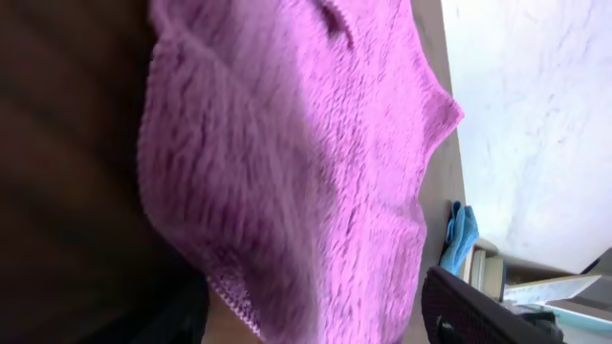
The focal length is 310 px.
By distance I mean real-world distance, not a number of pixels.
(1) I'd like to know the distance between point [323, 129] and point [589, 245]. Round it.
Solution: 1.17 m
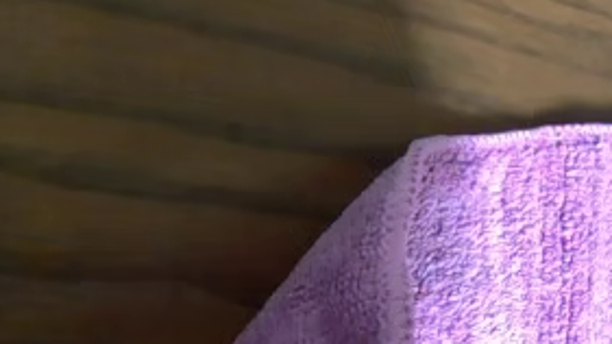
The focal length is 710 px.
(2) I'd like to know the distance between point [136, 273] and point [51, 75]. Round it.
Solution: 0.03 m
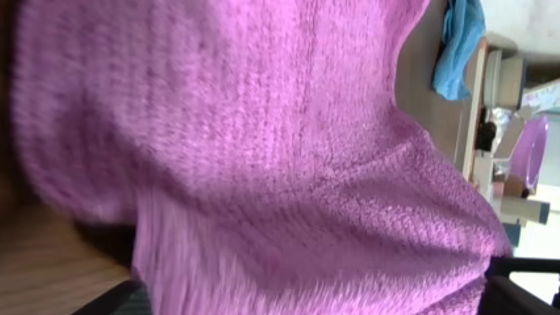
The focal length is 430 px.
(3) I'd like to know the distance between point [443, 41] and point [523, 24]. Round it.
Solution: 0.62 m
